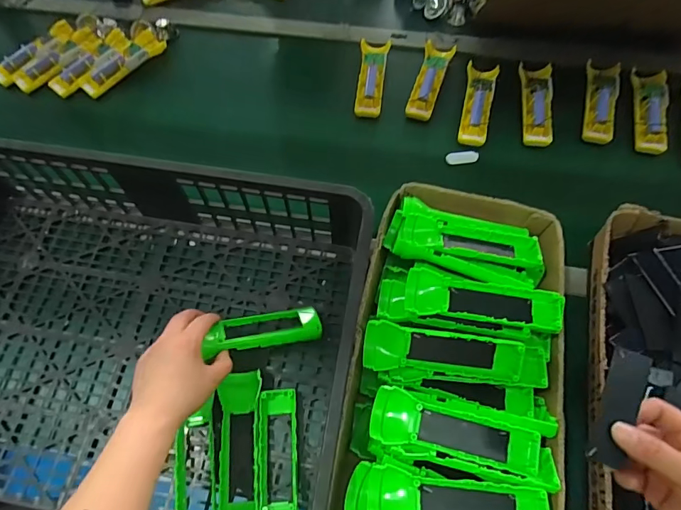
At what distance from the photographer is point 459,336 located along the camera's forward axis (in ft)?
1.491

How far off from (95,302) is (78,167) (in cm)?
18.3

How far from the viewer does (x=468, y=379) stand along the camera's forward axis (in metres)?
0.456

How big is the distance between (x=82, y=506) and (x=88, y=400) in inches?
9.77

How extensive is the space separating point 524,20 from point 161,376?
33.71 inches

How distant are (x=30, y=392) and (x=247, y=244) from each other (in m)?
0.329

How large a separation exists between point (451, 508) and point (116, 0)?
3.531ft

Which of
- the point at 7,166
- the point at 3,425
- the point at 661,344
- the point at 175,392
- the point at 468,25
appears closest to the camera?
the point at 175,392

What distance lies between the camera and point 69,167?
57.5 centimetres

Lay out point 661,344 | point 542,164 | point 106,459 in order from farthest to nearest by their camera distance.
point 542,164 > point 661,344 > point 106,459

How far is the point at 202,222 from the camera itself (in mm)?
648

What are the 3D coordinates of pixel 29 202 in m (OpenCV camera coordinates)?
(-0.479, -0.081, 0.671)

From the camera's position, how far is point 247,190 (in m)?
0.547

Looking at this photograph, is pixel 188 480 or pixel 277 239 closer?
pixel 188 480

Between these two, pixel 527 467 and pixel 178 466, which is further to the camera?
pixel 178 466

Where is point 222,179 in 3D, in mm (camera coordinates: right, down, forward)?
(-145, -93, 536)

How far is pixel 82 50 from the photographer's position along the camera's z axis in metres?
0.814

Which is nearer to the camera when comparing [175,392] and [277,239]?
[175,392]

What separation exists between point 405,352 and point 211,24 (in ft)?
2.580

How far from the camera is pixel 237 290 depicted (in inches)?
23.56

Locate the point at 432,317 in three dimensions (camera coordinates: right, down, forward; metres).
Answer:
(0.100, 0.067, 0.473)

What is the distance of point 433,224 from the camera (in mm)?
543

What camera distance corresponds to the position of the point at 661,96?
73.0 centimetres
